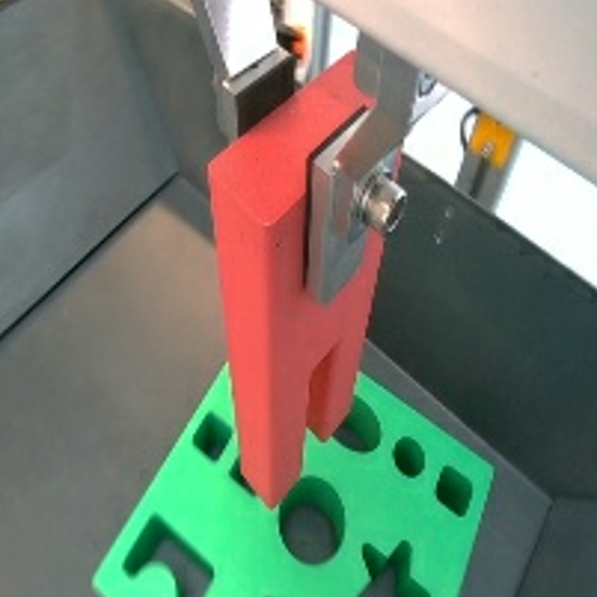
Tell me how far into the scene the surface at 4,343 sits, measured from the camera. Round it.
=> 18 inches
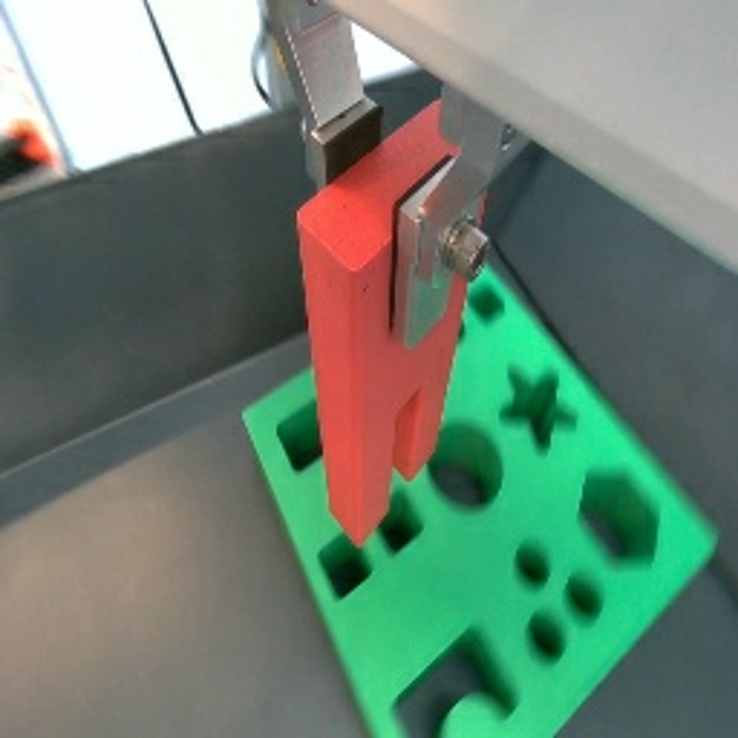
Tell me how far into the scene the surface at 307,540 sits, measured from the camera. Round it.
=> 11 inches
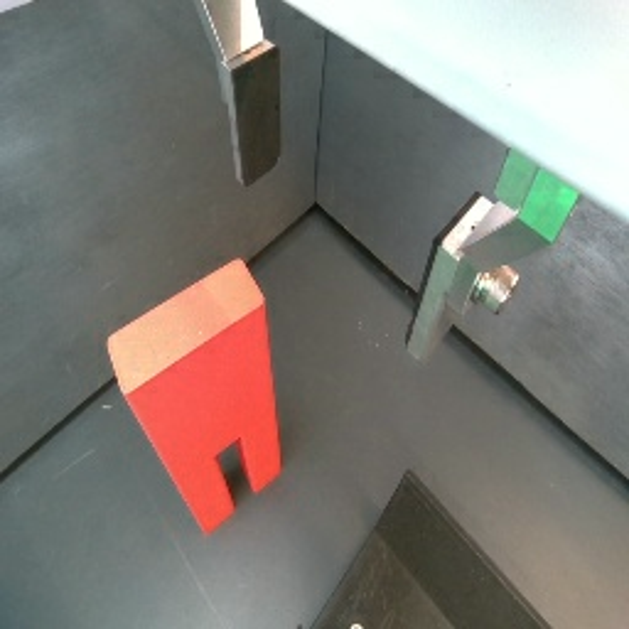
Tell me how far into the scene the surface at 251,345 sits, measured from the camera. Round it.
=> 7 inches
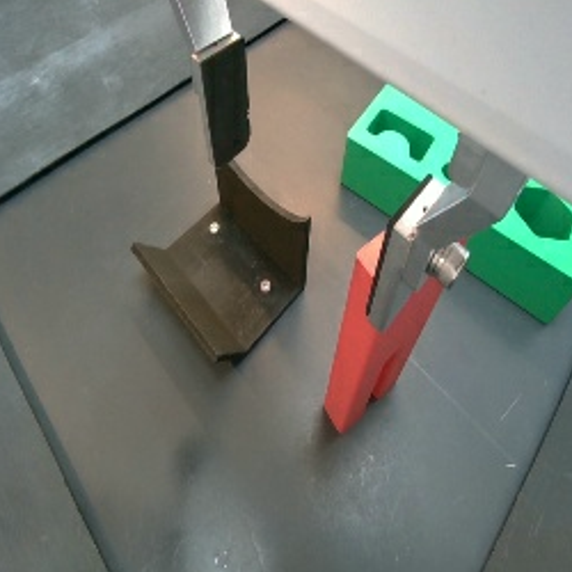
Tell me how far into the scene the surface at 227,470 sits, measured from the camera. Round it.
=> 11 inches
